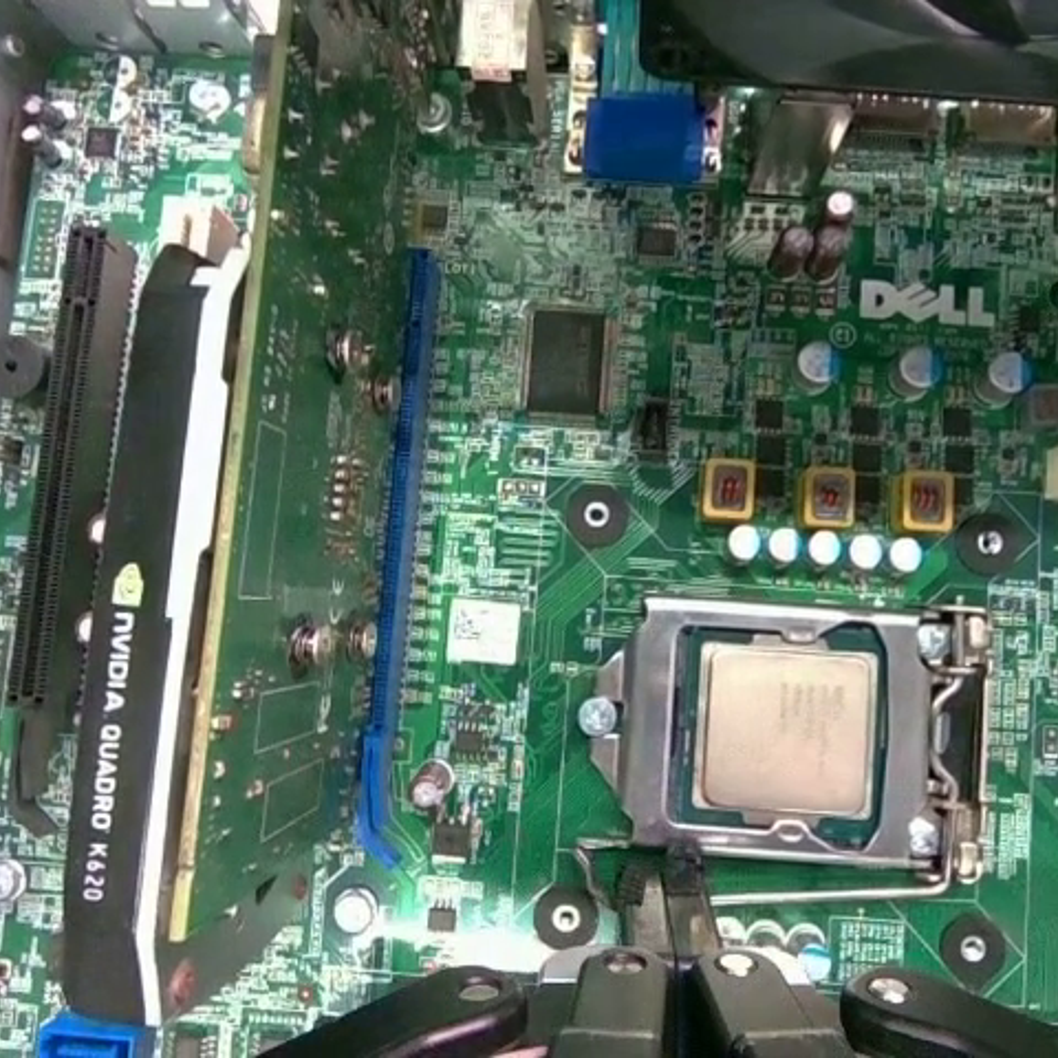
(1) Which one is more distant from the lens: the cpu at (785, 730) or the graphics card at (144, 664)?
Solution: cpu
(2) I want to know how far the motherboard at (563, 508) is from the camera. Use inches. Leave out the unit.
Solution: 6.6
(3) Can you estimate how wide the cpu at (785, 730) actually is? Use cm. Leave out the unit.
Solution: 3.2
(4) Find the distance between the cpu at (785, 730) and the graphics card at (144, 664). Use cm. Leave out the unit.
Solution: 10.6
